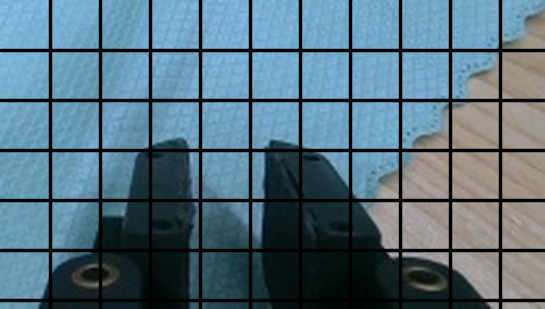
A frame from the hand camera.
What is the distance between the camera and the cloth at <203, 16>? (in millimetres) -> 142 millimetres
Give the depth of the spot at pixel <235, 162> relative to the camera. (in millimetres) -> 109 millimetres
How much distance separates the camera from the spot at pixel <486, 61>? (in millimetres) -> 152 millimetres
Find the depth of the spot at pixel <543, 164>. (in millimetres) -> 139 millimetres
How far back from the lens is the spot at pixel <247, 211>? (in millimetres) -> 102 millimetres
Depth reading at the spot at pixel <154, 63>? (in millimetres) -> 128 millimetres
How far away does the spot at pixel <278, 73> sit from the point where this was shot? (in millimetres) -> 137 millimetres
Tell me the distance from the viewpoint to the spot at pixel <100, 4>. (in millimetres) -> 141 millimetres
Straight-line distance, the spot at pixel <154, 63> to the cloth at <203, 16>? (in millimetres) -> 21 millimetres
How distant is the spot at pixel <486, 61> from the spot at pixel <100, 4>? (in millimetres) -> 99 millimetres
